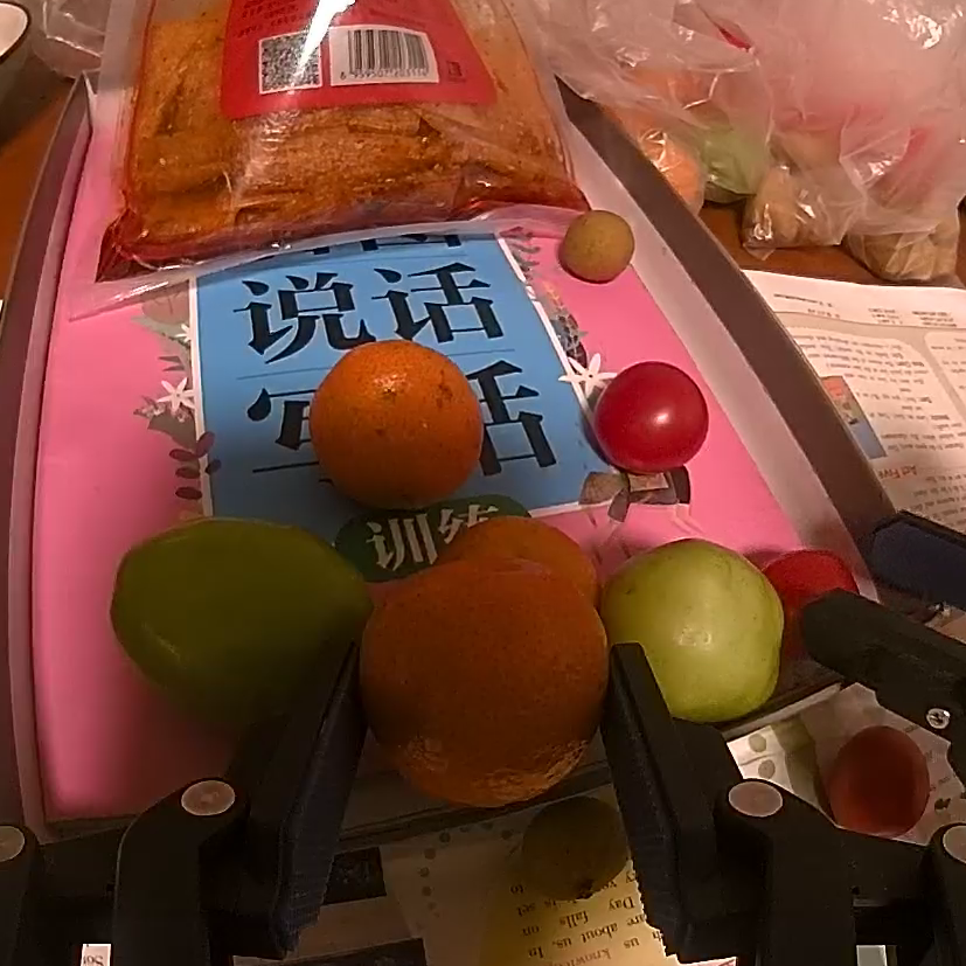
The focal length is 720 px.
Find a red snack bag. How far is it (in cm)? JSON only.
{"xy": [331, 25], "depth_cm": 19.7}
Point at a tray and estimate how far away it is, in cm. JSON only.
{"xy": [110, 397], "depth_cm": 18.6}
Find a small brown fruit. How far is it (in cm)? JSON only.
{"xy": [599, 245], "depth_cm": 24.5}
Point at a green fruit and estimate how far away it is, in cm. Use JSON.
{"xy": [229, 610], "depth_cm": 12.3}
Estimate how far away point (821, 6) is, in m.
0.222
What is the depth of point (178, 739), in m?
0.139
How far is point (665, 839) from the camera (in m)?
0.074
